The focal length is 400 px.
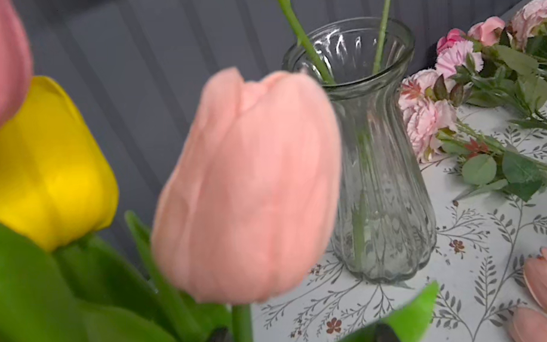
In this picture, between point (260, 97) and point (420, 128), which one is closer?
point (260, 97)

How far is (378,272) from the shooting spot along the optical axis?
365 millimetres

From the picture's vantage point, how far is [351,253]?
1.199 feet

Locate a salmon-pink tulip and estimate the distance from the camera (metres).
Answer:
[246, 187], 0.070 metres

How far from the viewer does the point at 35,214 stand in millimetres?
90

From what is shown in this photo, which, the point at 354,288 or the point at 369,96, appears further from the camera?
the point at 354,288

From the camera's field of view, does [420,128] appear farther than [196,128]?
Yes

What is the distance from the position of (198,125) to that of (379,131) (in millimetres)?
232

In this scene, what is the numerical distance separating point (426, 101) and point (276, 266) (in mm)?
419

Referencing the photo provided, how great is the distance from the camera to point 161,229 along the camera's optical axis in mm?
78

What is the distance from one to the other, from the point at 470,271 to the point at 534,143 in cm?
18.1

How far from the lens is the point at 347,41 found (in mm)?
292

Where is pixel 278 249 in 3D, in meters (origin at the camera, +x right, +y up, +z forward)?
(0.001, -0.013, 0.074)

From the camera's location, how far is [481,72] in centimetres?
52.0

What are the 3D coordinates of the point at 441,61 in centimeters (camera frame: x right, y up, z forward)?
(22.7, 13.9, 51.2)

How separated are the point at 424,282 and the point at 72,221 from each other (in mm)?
347

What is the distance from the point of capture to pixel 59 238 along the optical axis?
0.10m

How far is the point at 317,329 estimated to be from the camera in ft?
1.25
